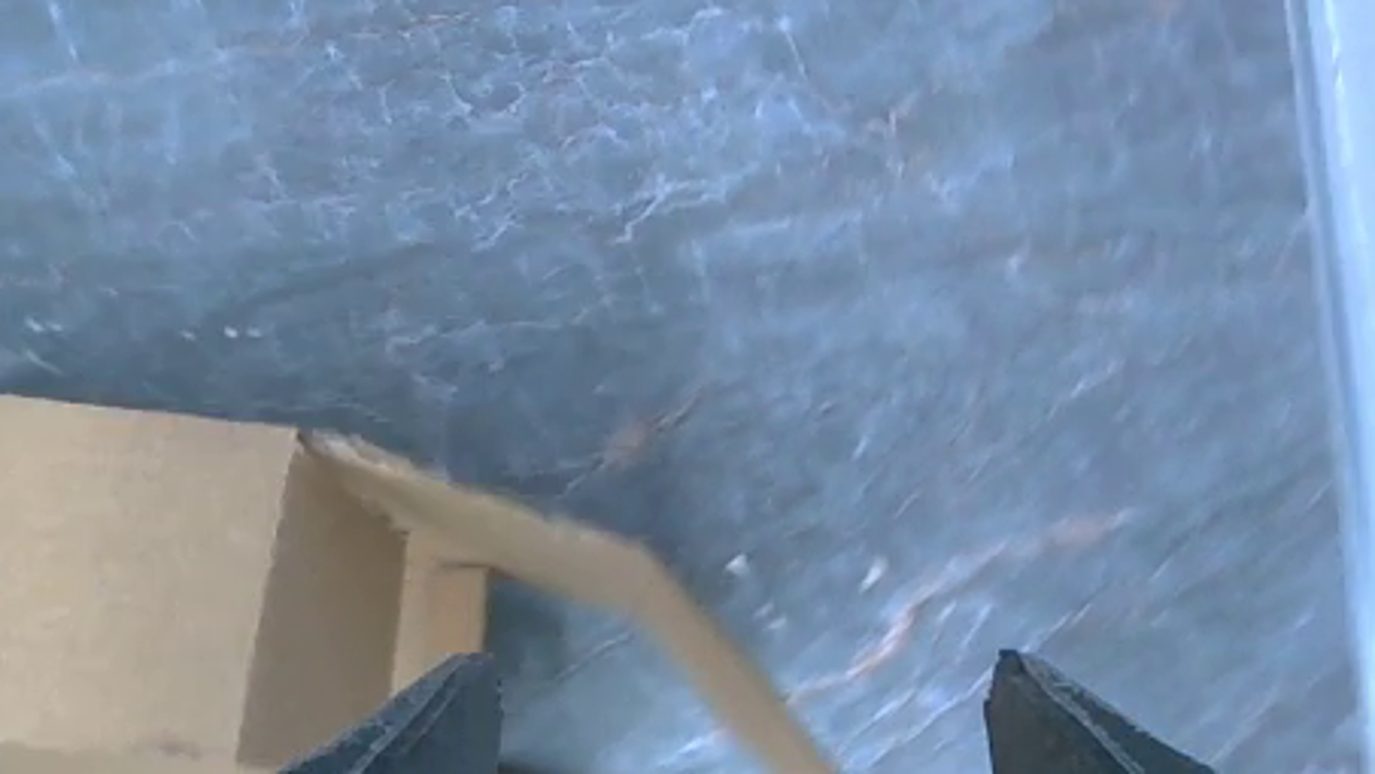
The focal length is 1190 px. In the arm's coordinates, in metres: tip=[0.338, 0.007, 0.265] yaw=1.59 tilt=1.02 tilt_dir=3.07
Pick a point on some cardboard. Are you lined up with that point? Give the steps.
Cardboard: at (77, 620)
Where the gripper would land if lowered straight down: (640, 688)
Gap right in the picture ≈ -0.106 m
Gap up in the picture ≈ 0.012 m
Picture right, in the arm's axes = (cos(yaw), sin(yaw)) = (cos(1.59), sin(1.59)) = (-0.019, 1.000)
Picture up, in the arm's axes = (-sin(yaw), cos(yaw)) = (-1.000, -0.019)
Move = gap right · picture right + gap up · picture up = -0.106 · (-0.019, 1.000) + 0.012 · (-1.000, -0.019) = (-0.010, -0.106) m
Target = tip + move = (0.338, 0.007) + (-0.010, -0.106) = (0.328, -0.099) m
Length of the move = √((-0.010)² + (-0.106)²) = 0.106 m
Lined up (within 0.02 m)? 0.106 ≥ 0.02, so no
